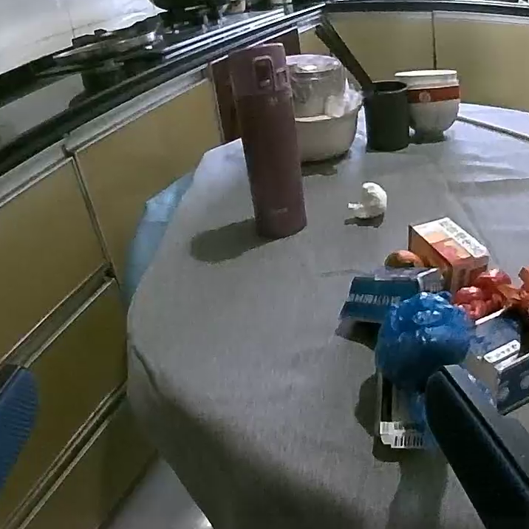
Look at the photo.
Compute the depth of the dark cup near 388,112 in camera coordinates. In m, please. Roughly 0.682 m
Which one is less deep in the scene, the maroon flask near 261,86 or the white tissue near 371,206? The maroon flask
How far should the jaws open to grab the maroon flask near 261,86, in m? Roughly 0.060 m
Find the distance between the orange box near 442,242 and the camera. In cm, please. Roughly 40.1 cm
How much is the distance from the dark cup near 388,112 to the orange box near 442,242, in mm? Roughly 353 mm
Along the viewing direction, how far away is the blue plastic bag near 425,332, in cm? Roughly 27.6 cm
